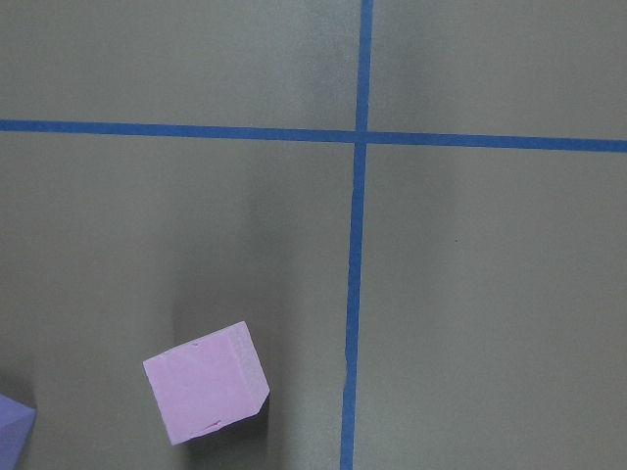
[request] In this image, is the point at (385, 102) over 20 in away from the camera?
[reply] No.
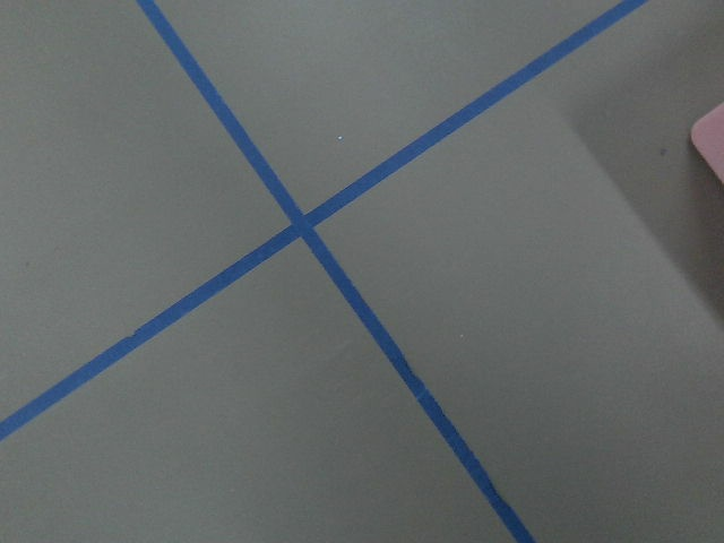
[request] In this image, is the point at (136, 72) over 30 in away from the camera?
[reply] No.
